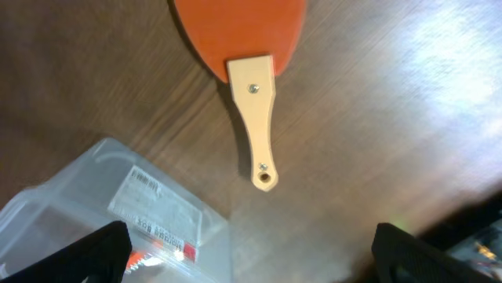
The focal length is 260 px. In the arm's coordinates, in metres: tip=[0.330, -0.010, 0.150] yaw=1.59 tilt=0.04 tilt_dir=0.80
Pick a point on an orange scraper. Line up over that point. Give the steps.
Orange scraper: pixel (243, 31)
Going straight down, the gripper lands at: (244, 110)
Error right in the image ≈ -0.001 m
Error up in the image ≈ 0.062 m
Image right, in the arm's axes = (cos(yaw), sin(yaw)) = (cos(1.59), sin(1.59)) = (-0.019, 1.000)
Image up, in the arm's axes = (-sin(yaw), cos(yaw)) = (-1.000, -0.019)
Move = error right * image right + error up * image up = -0.001 * (-0.019, 1.000) + 0.062 * (-1.000, -0.019) = (-0.062, -0.002) m
New position = tip + move = (0.330, -0.010) + (-0.062, -0.002) = (0.268, -0.012) m
Length of the move = sqrt((-0.062)^2 + (-0.002)^2) = 0.062 m
Lined up to begin with (within 0.02 m)? 0.062 >= 0.02, so no
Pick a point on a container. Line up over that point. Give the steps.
Container: pixel (110, 187)
Going straight down, the gripper lands at: (244, 110)
Error right in the image ≈ -0.101 m
Error up in the image ≈ -0.043 m
Image right, in the arm's axes = (cos(yaw), sin(yaw)) = (cos(1.59), sin(1.59)) = (-0.019, 1.000)
Image up, in the arm's axes = (-sin(yaw), cos(yaw)) = (-1.000, -0.019)
Move = error right * image right + error up * image up = -0.101 * (-0.019, 1.000) + (-0.043) * (-1.000, -0.019) = (0.045, -0.100) m
New position = tip + move = (0.330, -0.010) + (0.045, -0.100) = (0.375, -0.110) m
Length of the move = sqrt(0.045^2 + (-0.100)^2) = 0.110 m
Lined up to begin with (within 0.02 m)? 0.110 >= 0.02, so no
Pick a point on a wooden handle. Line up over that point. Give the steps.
Wooden handle: pixel (249, 70)
Going straight down, the gripper lands at: (244, 110)
Error right in the image ≈ 0.004 m
Error up in the image ≈ 0.034 m
Image right, in the arm's axes = (cos(yaw), sin(yaw)) = (cos(1.59), sin(1.59)) = (-0.019, 1.000)
Image up, in the arm's axes = (-sin(yaw), cos(yaw)) = (-1.000, -0.019)
Move = error right * image right + error up * image up = 0.004 * (-0.019, 1.000) + 0.034 * (-1.000, -0.019) = (-0.034, 0.003) m
New position = tip + move = (0.330, -0.010) + (-0.034, 0.003) = (0.296, -0.007) m
Length of the move = sqrt((-0.034)^2 + 0.003^2) = 0.034 m
Lined up to begin with (within 0.02 m)? 0.034 >= 0.02, so no
